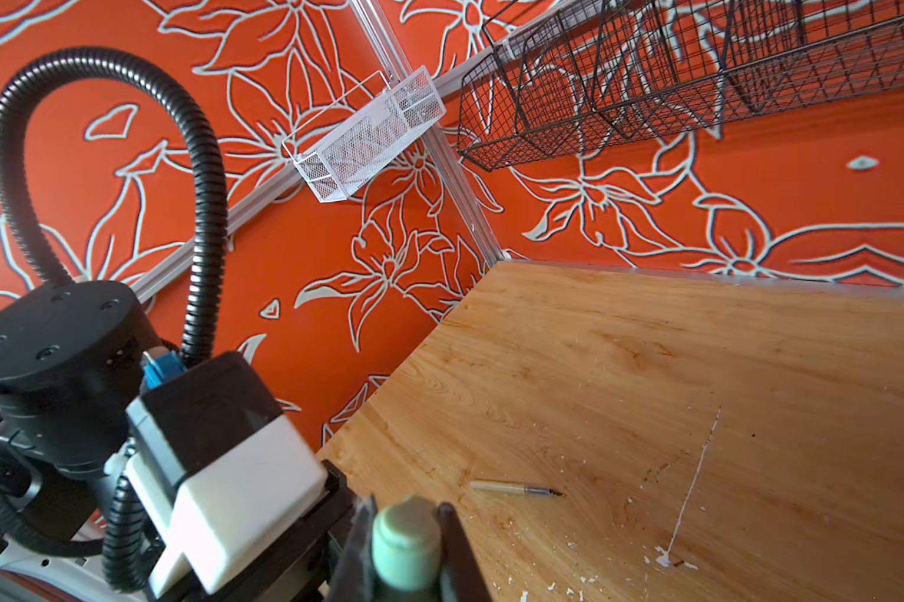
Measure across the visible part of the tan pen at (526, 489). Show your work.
Actual span ~ 12.1 cm
Opposite edges: (470, 482), (563, 494)
Span in pixels = sqrt((563 - 470)**2 + (494 - 482)**2) = 94 px
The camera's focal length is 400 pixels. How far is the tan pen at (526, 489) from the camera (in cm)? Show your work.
Distance from the camera = focal length * actual span / span in pixels = 400 * 12.1 / 94 = 51.5 cm
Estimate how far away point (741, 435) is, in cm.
40.5
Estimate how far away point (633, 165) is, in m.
0.586
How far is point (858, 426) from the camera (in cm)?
36.0
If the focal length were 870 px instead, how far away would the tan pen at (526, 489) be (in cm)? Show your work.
Distance from the camera = focal length * actual span / span in pixels = 870 * 12.1 / 94 = 112.0 cm
